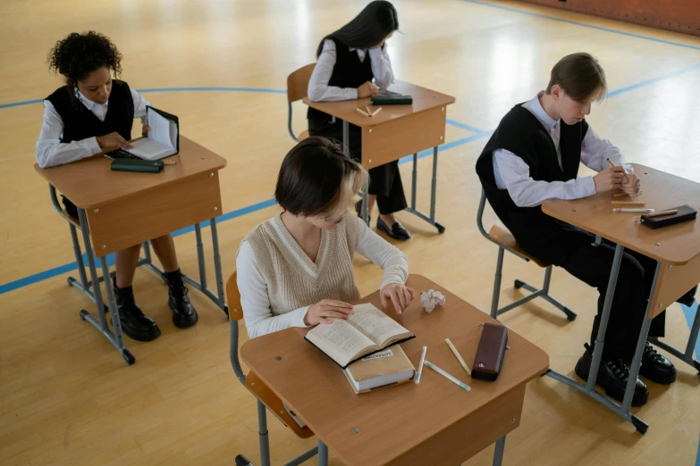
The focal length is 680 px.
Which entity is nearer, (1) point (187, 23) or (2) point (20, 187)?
(2) point (20, 187)

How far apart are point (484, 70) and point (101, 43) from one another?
483 centimetres

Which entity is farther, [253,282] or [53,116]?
[53,116]

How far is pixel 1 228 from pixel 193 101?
2.44m

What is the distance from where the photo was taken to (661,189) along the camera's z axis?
263 centimetres

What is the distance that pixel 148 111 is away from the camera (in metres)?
3.16

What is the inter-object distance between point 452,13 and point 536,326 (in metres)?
7.19

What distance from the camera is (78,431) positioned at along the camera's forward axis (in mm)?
2568

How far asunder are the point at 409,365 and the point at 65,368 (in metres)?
1.85

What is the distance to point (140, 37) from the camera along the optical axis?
8203 mm

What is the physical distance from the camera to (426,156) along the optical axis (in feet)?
16.3

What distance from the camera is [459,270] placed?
3.60 meters

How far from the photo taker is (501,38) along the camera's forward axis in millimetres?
8109

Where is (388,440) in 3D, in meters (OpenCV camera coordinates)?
(0.09, 0.46, 1.49)

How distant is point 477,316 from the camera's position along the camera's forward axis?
194 cm

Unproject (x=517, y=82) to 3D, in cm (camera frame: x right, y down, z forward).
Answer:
(163, -147, 658)

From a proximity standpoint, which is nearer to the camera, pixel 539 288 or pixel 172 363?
pixel 172 363

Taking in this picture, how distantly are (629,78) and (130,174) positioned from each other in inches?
214

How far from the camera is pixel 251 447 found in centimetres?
250

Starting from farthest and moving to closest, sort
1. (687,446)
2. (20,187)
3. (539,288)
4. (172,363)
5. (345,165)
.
1. (20,187)
2. (539,288)
3. (172,363)
4. (687,446)
5. (345,165)

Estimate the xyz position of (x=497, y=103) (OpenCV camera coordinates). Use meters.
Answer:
(1.31, -1.16, 6.00)

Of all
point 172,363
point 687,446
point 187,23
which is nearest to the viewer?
point 687,446

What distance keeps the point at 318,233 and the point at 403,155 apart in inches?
67.9
